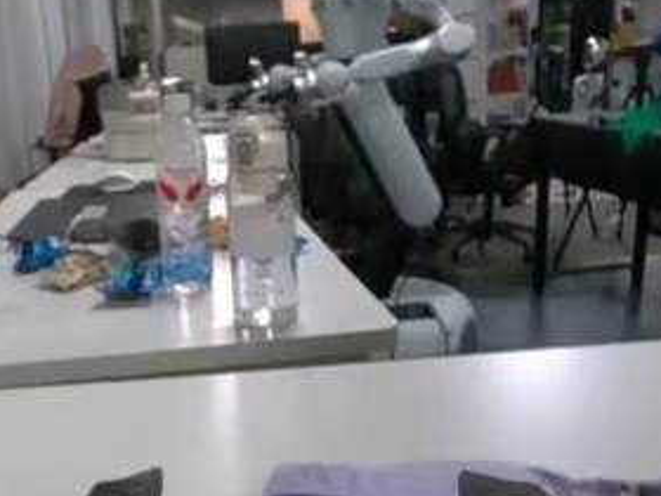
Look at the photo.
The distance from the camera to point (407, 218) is 2.433 m.
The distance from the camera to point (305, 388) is 0.625 m.
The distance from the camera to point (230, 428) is 0.558 m.
